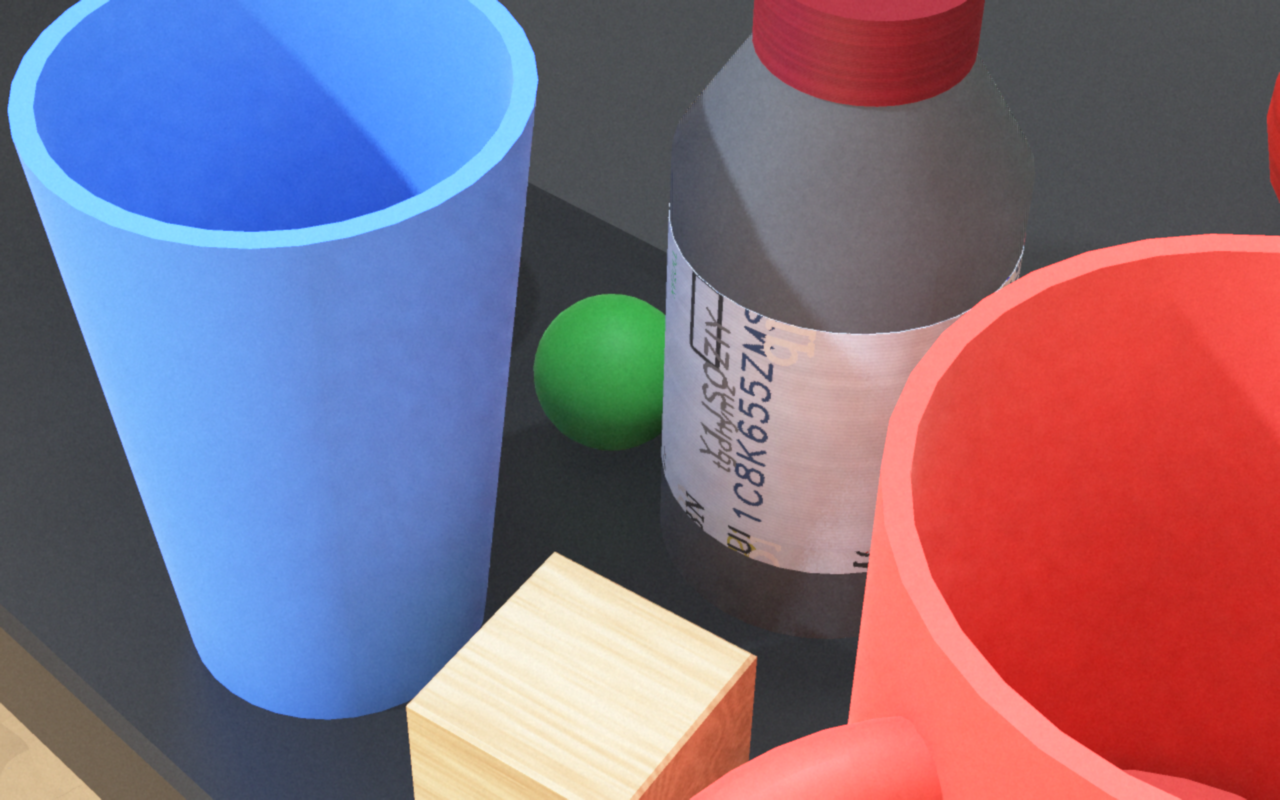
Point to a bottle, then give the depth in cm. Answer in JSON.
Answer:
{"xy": [821, 286], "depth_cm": 29.0}

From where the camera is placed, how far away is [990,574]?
276 mm

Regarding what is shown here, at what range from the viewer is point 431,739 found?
28.7 centimetres

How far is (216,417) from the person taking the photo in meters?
0.274

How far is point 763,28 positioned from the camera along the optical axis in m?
0.285

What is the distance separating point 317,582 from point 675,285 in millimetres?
65

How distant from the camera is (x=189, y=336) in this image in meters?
0.263

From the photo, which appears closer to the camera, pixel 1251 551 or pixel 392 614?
pixel 1251 551

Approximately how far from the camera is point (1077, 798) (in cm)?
19.8

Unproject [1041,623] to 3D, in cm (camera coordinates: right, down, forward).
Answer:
(5.3, 3.0, 29.0)

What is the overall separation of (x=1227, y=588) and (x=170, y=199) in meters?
0.154

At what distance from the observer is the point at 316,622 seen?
1.005 feet

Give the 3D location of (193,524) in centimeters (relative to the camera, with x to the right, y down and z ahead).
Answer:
(-6.0, 1.7, 29.6)

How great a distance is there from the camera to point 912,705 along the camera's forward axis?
0.217 meters

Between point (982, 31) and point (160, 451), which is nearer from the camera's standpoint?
point (160, 451)

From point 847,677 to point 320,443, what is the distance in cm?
9.8

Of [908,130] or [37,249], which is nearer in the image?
[908,130]

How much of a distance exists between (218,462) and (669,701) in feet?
0.216
